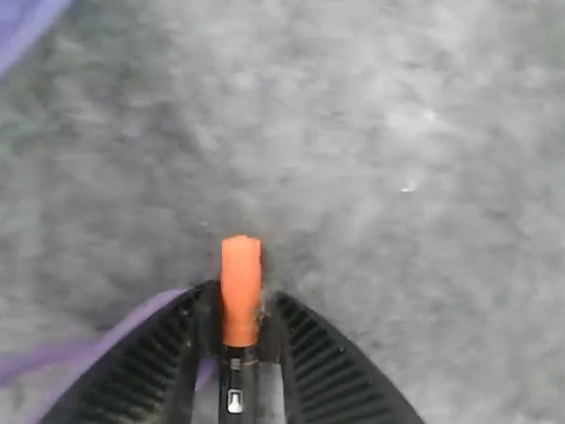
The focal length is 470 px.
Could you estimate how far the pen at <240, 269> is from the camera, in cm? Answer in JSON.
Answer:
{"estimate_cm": 11.7}
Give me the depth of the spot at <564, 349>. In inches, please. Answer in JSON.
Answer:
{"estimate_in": 4.8}
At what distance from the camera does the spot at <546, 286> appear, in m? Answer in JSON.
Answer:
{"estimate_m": 0.120}
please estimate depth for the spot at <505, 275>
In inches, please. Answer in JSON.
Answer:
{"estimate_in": 4.7}
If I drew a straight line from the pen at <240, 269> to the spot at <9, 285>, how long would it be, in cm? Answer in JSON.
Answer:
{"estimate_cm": 6.0}
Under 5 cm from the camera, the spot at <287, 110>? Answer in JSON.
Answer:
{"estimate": false}
